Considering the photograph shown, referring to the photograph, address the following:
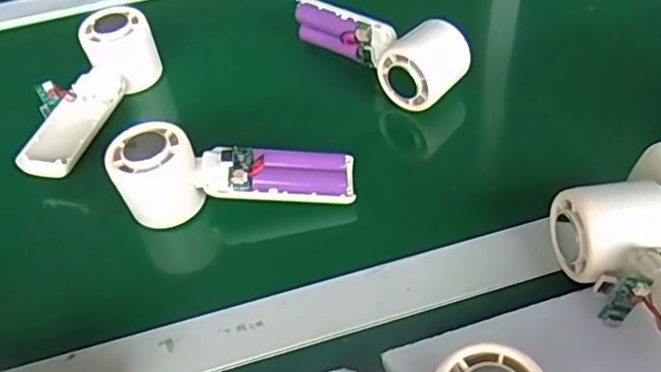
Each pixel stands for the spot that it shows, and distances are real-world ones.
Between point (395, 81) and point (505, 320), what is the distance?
21.8 cm

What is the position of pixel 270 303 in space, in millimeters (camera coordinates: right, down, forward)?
(-38, 74, 395)

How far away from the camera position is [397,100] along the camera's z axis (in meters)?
0.509

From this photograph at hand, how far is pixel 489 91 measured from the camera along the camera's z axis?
2.681ft

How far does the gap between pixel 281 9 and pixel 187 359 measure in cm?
37.9

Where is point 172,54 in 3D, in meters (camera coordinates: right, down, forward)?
(-0.153, -0.127, 0.612)

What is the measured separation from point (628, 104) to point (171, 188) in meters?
0.450

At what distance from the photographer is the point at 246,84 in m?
0.636

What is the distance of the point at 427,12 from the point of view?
745 mm

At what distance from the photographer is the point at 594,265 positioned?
1.153 feet

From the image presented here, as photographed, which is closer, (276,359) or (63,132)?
(276,359)

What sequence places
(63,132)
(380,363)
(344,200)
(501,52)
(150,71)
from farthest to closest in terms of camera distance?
(501,52), (150,71), (63,132), (344,200), (380,363)

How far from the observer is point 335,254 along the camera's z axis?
68.5 cm

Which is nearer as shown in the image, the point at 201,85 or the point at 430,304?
the point at 430,304

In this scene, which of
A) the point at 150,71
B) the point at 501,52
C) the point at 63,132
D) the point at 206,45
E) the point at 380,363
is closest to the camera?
the point at 380,363

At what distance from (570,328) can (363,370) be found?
120 mm

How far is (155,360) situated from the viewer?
1.220 ft

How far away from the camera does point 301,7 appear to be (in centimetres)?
55.9

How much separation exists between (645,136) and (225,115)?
0.411 meters

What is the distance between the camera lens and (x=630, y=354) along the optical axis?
338 mm

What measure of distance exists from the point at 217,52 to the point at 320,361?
1.203 ft

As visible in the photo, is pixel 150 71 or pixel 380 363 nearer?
pixel 380 363

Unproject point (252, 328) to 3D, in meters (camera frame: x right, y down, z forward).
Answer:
(-0.048, 0.087, 0.383)
